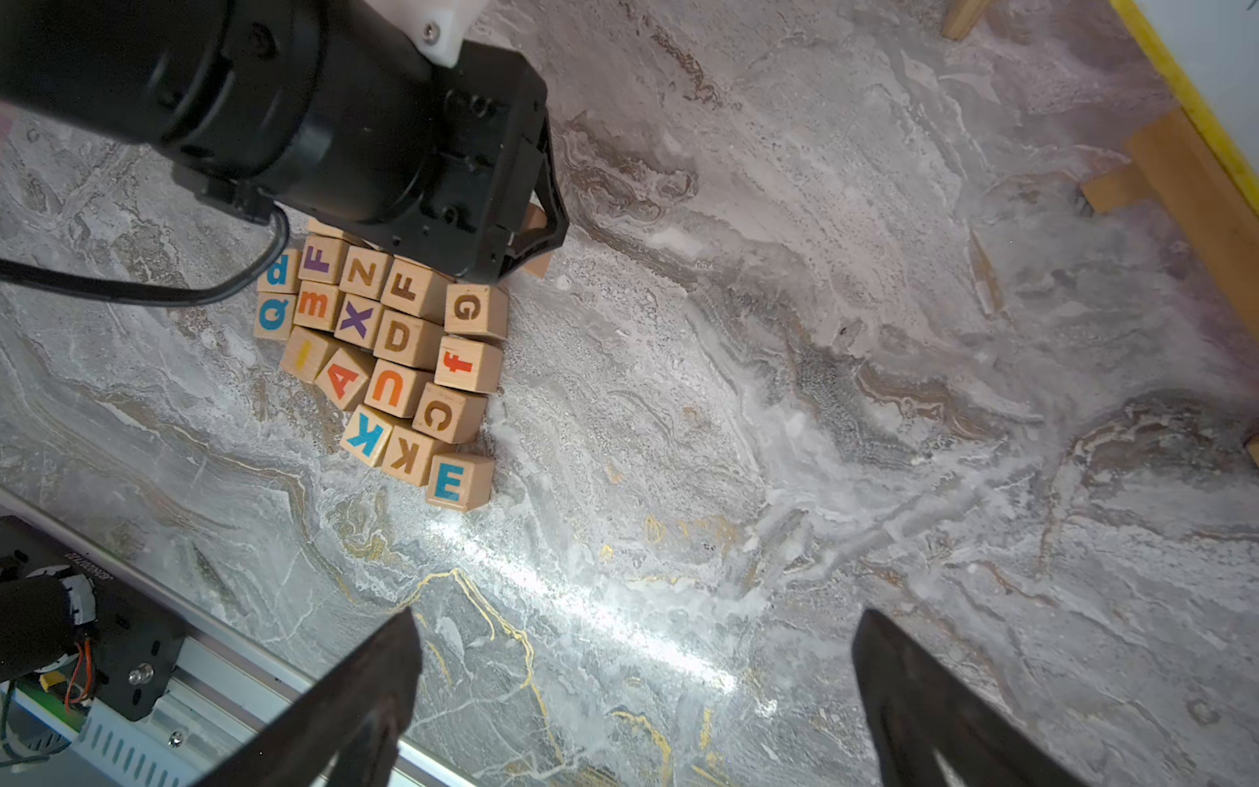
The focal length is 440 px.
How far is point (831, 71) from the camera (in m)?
0.290
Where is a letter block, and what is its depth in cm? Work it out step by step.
Position in the image: (452, 411)
Edge pixels: (418, 406), (480, 423)
Apparent size = √((480 - 418)² + (423 - 406)²) = 64 px
Real size ≈ 4.0 cm
Depth = focal length · real size / apparent size = 440 · 4.0 / 64 = 27.5 cm
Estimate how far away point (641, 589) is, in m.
0.284
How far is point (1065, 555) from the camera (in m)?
0.250
